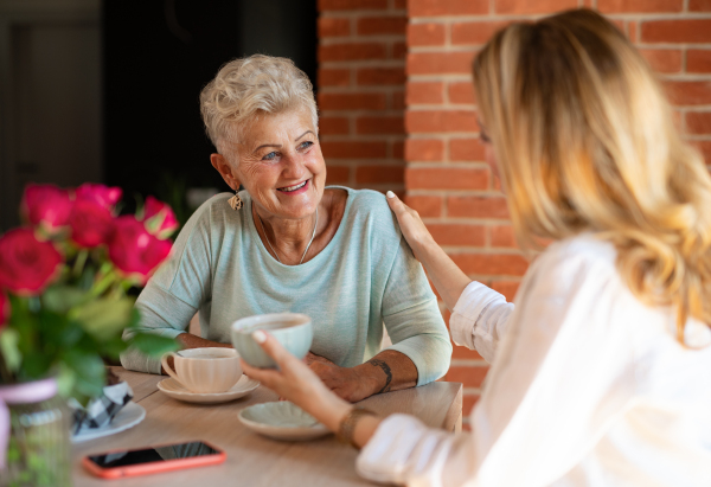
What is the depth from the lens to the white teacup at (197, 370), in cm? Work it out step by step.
Edge pixels: (163, 368), (241, 369)
Physical size across the view: about 13.5 cm
Apparent size = sqrt((241 - 163)^2 + (369 - 368)^2) = 78 px
Focal length: about 670 px
Distance from the camera = focal length * physical size / apparent size = 670 * 13.5 / 78 = 116.0 cm
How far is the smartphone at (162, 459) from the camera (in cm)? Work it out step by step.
Edge pixels: (85, 469), (223, 450)
Physical size across the view: about 18.7 cm
Apparent size = sqrt((223 - 85)^2 + (469 - 450)^2) = 139 px
Distance from the camera = focal length * physical size / apparent size = 670 * 18.7 / 139 = 90.1 cm
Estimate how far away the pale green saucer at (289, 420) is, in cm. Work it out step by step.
Edge pixels: (237, 417), (328, 429)
Physical size across the view: about 14.3 cm
Apparent size = sqrt((328 - 237)^2 + (429 - 417)^2) = 92 px
Distance from the camera = focal length * physical size / apparent size = 670 * 14.3 / 92 = 104.1 cm
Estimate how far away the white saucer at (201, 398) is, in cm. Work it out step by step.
Edge pixels: (157, 387), (259, 383)
Physical size across the view: about 17.8 cm
Apparent size = sqrt((259 - 157)^2 + (387 - 383)^2) = 102 px
Distance from the camera = focal length * physical size / apparent size = 670 * 17.8 / 102 = 116.9 cm
